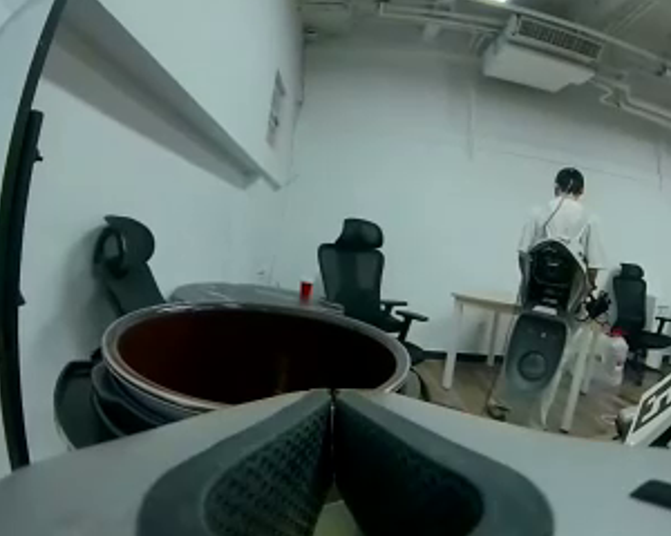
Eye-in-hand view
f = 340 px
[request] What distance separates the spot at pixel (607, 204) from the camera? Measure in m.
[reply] 3.056 metres, roughly.
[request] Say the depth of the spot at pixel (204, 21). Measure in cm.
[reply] Looks like 97.5 centimetres.
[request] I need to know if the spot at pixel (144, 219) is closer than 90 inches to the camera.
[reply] yes
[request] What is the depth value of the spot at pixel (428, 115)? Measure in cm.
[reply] That's 299.5 centimetres.
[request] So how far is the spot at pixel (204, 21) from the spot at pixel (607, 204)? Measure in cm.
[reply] It's about 399.6 centimetres.
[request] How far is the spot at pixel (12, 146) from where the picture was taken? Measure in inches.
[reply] I'd say 12.0 inches.
